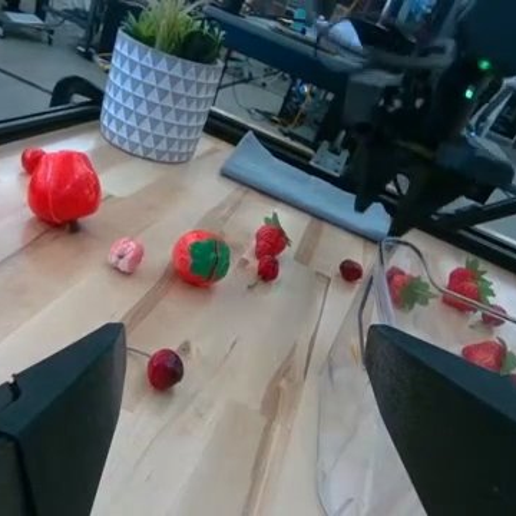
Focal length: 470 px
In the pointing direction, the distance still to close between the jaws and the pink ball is 24 cm.
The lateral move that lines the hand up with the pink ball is 7 cm left.
